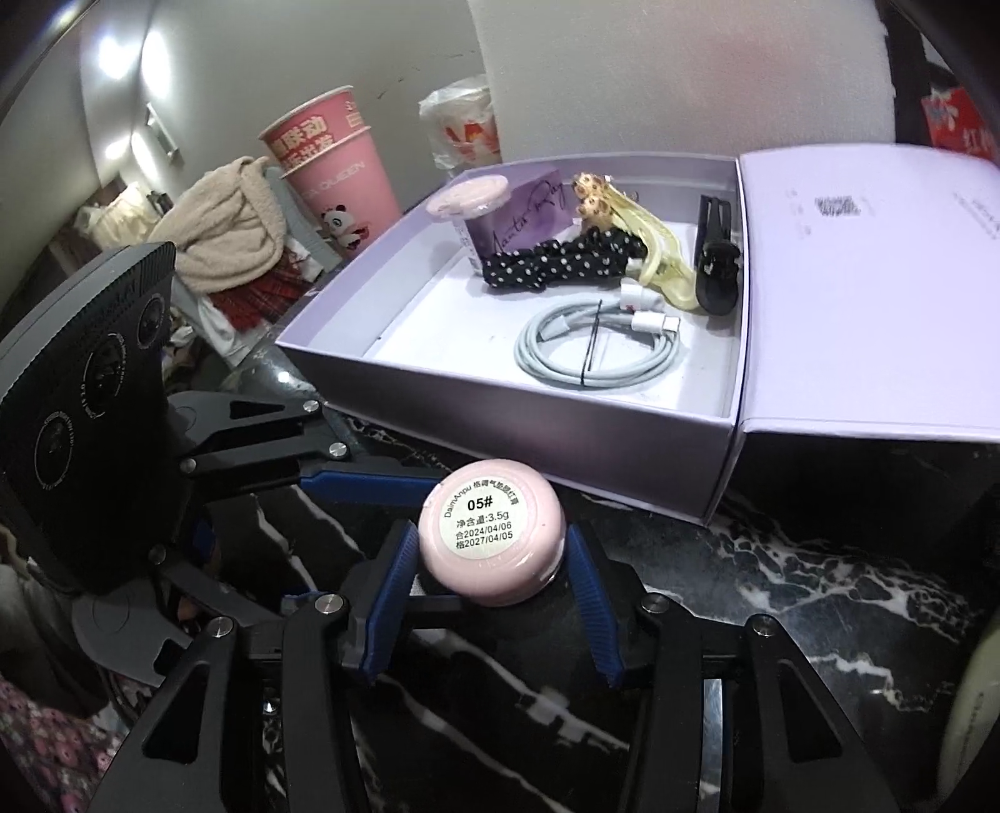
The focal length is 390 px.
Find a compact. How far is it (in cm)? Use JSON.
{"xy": [491, 541], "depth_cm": 11.2}
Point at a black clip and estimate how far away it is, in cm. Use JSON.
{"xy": [716, 263], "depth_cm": 14.8}
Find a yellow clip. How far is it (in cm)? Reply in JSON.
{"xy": [657, 251], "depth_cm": 16.6}
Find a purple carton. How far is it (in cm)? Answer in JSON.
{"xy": [531, 217], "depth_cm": 23.6}
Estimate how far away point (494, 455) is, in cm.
15.7
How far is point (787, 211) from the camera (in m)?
0.103
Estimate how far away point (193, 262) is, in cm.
61.4
